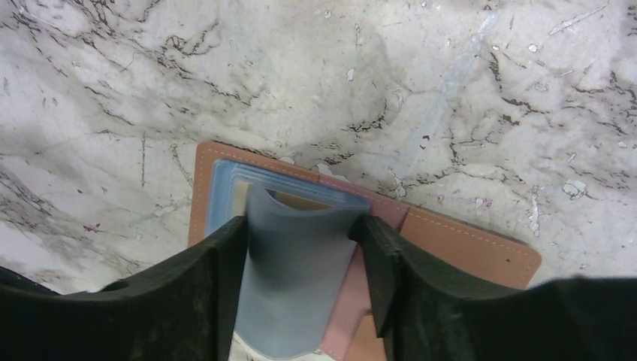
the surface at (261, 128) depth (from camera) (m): 0.15
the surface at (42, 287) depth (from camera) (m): 0.23
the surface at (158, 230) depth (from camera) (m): 0.19
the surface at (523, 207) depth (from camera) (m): 0.13
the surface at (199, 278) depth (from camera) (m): 0.09
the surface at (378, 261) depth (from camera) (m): 0.11
